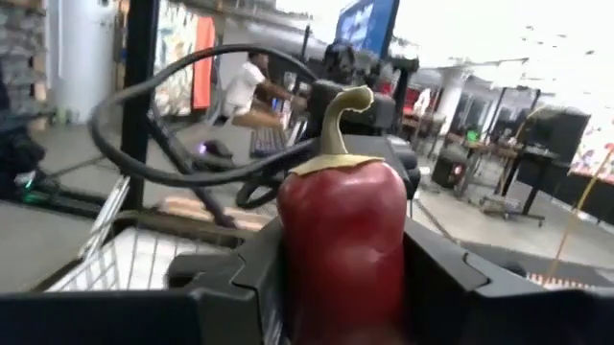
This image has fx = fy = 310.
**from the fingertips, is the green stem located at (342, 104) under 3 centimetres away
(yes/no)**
no

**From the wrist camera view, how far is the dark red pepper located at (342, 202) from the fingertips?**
1.2 inches

